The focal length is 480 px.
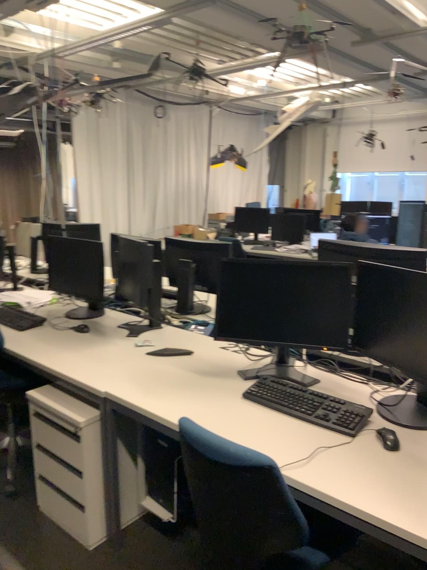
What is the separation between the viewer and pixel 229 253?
2076 mm

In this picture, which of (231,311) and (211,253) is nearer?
(231,311)

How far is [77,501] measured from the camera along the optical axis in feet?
6.79

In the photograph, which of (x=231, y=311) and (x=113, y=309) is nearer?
(x=231, y=311)

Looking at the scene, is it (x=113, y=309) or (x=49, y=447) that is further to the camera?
(x=113, y=309)

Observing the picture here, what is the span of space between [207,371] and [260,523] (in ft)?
2.88

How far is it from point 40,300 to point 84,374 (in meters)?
1.25

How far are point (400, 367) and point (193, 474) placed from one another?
0.81 meters

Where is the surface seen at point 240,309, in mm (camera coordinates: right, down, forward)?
(118, 131, 2025)

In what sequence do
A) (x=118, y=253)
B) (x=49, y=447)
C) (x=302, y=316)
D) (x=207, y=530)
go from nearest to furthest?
(x=207, y=530) < (x=302, y=316) < (x=49, y=447) < (x=118, y=253)

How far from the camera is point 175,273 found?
3061 millimetres

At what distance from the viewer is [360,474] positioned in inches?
53.1

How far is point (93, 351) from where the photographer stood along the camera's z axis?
2.34 m

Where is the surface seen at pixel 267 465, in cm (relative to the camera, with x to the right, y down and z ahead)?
(14, 47, 121)

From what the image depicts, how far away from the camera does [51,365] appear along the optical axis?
2180 mm

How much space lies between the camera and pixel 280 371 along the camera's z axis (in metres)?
2.08

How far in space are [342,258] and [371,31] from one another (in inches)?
100

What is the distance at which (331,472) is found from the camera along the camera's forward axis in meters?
1.36

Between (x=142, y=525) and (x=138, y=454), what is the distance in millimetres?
394

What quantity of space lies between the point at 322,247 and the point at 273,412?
122 centimetres

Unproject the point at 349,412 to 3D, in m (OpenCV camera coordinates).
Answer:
(0.47, 0.46, 1.65)

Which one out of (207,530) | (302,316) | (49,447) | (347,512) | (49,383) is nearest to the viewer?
(347,512)

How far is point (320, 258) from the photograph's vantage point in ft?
8.61
